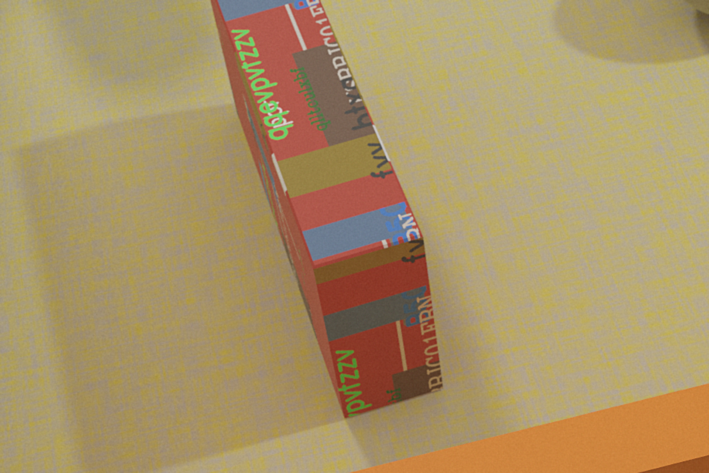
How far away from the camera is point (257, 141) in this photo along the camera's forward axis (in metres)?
0.62

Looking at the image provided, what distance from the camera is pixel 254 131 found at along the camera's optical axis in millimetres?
625

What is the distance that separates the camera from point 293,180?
1.830 ft

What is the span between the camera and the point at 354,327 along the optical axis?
1.828ft

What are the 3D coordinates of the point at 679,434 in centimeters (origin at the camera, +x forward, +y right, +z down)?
(39.9, 7.9, 4.8)

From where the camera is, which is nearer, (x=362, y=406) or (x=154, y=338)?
(x=362, y=406)

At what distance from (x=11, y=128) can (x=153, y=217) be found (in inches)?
3.58

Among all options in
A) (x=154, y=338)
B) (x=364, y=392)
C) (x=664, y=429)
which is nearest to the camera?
(x=664, y=429)

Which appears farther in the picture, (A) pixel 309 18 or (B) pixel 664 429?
(A) pixel 309 18

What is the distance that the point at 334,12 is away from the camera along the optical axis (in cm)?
74.4

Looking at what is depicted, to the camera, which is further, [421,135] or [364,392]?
[421,135]

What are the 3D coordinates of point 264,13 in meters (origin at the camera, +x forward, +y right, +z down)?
(0.619, -0.034, -0.084)

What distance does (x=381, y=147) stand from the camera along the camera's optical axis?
1.849 ft

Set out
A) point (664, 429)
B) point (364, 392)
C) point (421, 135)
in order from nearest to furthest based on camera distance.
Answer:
point (664, 429) → point (364, 392) → point (421, 135)

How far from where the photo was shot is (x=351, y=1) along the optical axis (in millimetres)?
748

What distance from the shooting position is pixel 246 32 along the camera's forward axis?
2.010ft

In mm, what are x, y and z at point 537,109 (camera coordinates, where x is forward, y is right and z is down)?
(687, 76, -53)

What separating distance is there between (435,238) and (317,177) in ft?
0.33

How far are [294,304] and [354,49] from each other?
14.5 centimetres

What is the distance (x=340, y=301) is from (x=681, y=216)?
16.3 centimetres

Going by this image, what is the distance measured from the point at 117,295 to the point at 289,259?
0.229 ft

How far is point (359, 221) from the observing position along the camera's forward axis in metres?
0.54

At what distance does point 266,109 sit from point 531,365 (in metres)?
0.13
